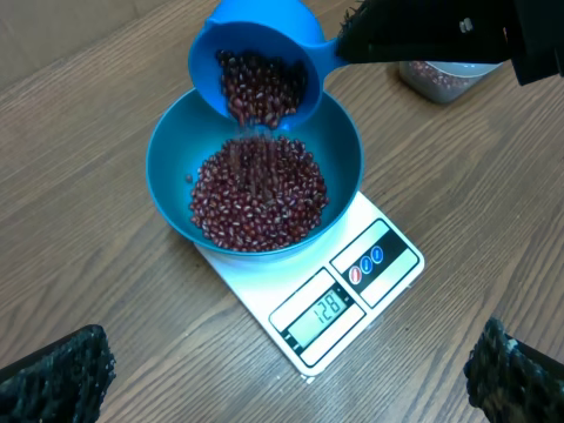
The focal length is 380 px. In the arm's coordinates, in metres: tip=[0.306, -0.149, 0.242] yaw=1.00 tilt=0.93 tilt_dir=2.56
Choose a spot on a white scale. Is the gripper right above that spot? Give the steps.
White scale: at (315, 291)
Spot straight below the gripper: (290, 388)
Offset right in the image ~ 0.020 m
Offset up in the image ~ 0.076 m
Image right, in the arm's axes = (cos(yaw), sin(yaw)) = (cos(1.00), sin(1.00)) = (0.540, 0.841)
Image up, in the arm's axes = (-sin(yaw), cos(yaw)) = (-0.841, 0.540)
Move = offset right * image right + offset up * image up = 0.020 * (0.540, 0.841) + 0.076 * (-0.841, 0.540) = (-0.053, 0.058) m
New position = tip + move = (0.306, -0.149) + (-0.053, 0.058) = (0.253, -0.091) m
Distance to move = sqrt((-0.053)**2 + 0.058**2) = 0.079 m
Lined up (within 0.02 m)? 0.079 >= 0.02, so no
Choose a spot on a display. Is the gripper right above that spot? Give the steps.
Display: at (304, 329)
Spot straight below the gripper: (290, 388)
Offset right in the image ~ 0.012 m
Offset up in the image ~ 0.044 m
Image right, in the arm's axes = (cos(yaw), sin(yaw)) = (cos(1.00), sin(1.00)) = (0.540, 0.841)
Image up, in the arm's axes = (-sin(yaw), cos(yaw)) = (-0.841, 0.540)
Move = offset right * image right + offset up * image up = 0.012 * (0.540, 0.841) + 0.044 * (-0.841, 0.540) = (-0.031, 0.034) m
New position = tip + move = (0.306, -0.149) + (-0.031, 0.034) = (0.275, -0.115) m
Distance to move = sqrt((-0.031)**2 + 0.034**2) = 0.046 m
Lined up (within 0.02 m)? 0.046 >= 0.02, so no
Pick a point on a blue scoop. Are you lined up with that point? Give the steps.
Blue scoop: at (270, 27)
Spot straight below the gripper: (290, 388)
Offset right in the image ~ -0.014 m
Offset up in the image ~ 0.167 m
Image right, in the arm's axes = (cos(yaw), sin(yaw)) = (cos(1.00), sin(1.00)) = (0.540, 0.841)
Image up, in the arm's axes = (-sin(yaw), cos(yaw)) = (-0.841, 0.540)
Move = offset right * image right + offset up * image up = -0.014 * (0.540, 0.841) + 0.167 * (-0.841, 0.540) = (-0.148, 0.078) m
New position = tip + move = (0.306, -0.149) + (-0.148, 0.078) = (0.158, -0.071) m
Distance to move = sqrt((-0.148)**2 + 0.078**2) = 0.167 m
Lined up (within 0.02 m)? 0.167 >= 0.02, so no
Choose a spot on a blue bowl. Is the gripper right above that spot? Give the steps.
Blue bowl: at (193, 133)
Spot straight below the gripper: (290, 388)
Offset right in the image ~ -0.090 m
Offset up in the image ~ 0.203 m
Image right, in the arm's axes = (cos(yaw), sin(yaw)) = (cos(1.00), sin(1.00)) = (0.540, 0.841)
Image up, in the arm's axes = (-sin(yaw), cos(yaw)) = (-0.841, 0.540)
Move = offset right * image right + offset up * image up = -0.090 * (0.540, 0.841) + 0.203 * (-0.841, 0.540) = (-0.219, 0.034) m
New position = tip + move = (0.306, -0.149) + (-0.219, 0.034) = (0.087, -0.115) m
Distance to move = sqrt((-0.219)**2 + 0.034**2) = 0.222 m
Lined up (within 0.02 m)? 0.222 >= 0.02, so no
